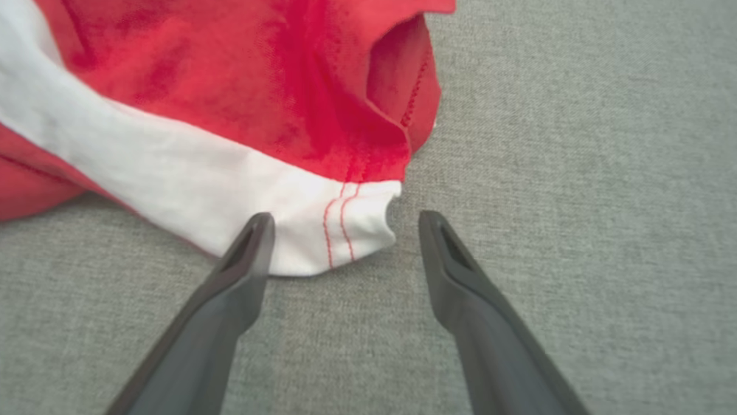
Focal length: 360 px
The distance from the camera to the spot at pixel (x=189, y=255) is 10.5 cm.
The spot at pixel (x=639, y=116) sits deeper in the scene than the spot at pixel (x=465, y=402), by 5.1 cm.
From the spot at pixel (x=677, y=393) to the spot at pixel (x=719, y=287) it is 3.9 cm.
